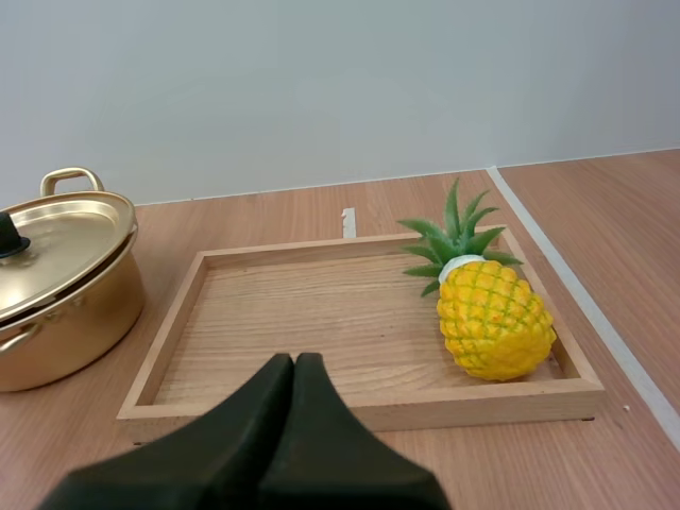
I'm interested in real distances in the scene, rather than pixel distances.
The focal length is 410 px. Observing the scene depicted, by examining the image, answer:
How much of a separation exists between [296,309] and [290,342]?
0.032 m

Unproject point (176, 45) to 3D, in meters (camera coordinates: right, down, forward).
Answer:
(-0.156, -0.202, 0.384)

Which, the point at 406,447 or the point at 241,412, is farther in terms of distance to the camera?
the point at 406,447

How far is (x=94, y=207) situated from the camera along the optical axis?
336 mm

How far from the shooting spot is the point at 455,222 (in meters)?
0.277

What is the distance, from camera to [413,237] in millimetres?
334

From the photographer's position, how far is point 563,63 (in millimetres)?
398

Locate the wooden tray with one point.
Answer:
[361,409]

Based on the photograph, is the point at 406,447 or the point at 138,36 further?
the point at 138,36

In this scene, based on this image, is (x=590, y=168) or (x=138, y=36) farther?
(x=590, y=168)

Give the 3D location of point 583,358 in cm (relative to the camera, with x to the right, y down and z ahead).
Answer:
(13.2, 5.4, 22.4)

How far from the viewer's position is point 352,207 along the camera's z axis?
43.3cm

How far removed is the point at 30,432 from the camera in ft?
0.827

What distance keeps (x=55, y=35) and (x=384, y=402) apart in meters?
0.434

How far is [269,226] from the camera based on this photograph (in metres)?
0.421

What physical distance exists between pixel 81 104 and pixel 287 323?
0.333 metres

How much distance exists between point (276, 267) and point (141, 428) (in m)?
0.158

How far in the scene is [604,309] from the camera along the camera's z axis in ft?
0.921
